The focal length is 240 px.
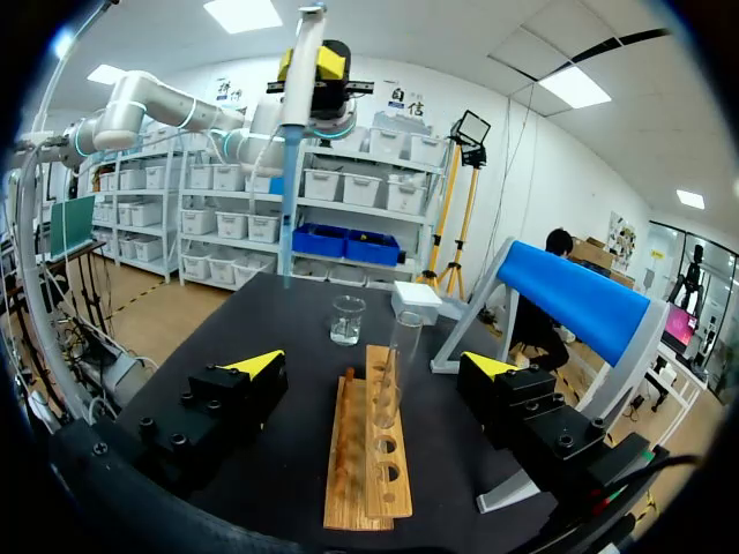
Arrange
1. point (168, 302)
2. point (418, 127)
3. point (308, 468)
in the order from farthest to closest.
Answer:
1. point (418, 127)
2. point (168, 302)
3. point (308, 468)

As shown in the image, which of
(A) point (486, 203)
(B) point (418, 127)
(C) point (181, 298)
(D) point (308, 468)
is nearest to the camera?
(D) point (308, 468)

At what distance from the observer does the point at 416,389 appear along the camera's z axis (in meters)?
0.370

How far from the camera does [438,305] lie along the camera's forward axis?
0.585 metres

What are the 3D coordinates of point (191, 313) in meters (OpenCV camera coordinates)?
(-1.496, 0.348, 1.553)

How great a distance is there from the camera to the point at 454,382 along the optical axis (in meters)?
0.396

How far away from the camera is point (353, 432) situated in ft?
0.843

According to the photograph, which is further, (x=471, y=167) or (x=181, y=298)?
(x=471, y=167)

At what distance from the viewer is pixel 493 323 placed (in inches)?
96.06

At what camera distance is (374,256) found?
73.72 inches

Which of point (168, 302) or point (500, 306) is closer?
point (168, 302)

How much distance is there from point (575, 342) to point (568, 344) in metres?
0.221

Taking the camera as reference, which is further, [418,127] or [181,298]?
[418,127]

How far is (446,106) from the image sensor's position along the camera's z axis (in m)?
2.038

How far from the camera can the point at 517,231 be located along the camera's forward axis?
2.466 m

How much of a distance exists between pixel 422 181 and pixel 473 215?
99.8cm

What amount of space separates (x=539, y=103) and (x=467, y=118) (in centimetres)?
155.1

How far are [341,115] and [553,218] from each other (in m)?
3.180

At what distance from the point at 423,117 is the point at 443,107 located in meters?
0.270

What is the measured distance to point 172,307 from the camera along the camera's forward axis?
1531 mm

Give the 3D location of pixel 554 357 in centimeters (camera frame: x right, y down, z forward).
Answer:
(125.8, 60.5, 128.1)

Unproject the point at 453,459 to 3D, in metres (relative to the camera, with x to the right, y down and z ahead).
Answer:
(0.102, 0.246, 0.234)

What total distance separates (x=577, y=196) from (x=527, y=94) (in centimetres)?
158.1
